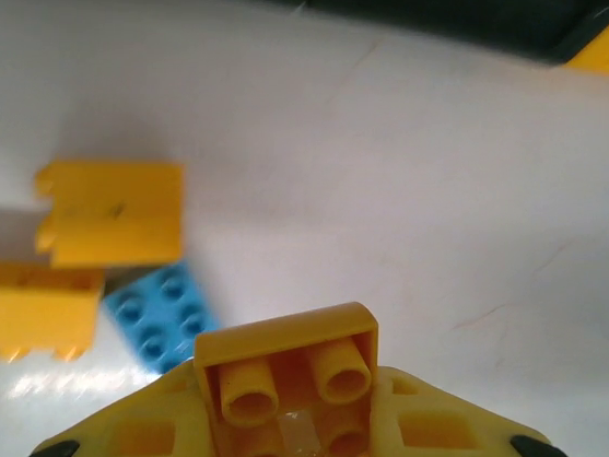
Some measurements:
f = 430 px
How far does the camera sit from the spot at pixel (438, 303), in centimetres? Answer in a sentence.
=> I'd estimate 23 cm.
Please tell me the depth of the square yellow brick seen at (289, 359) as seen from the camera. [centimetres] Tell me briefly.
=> 8 cm, roughly.
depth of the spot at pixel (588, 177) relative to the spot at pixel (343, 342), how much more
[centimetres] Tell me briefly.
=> Around 17 cm, I think.
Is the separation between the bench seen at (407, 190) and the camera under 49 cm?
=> Yes
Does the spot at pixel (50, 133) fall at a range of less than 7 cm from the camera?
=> No
